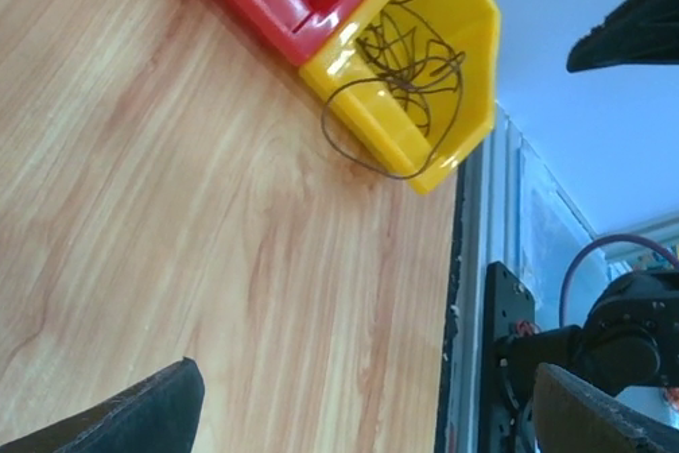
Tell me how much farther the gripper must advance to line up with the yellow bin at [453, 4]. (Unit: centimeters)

Approximately 39.3 cm

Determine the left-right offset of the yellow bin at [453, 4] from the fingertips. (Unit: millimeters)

Right: 66 mm

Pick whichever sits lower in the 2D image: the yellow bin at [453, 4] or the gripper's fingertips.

The gripper's fingertips

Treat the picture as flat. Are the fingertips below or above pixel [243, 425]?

Above

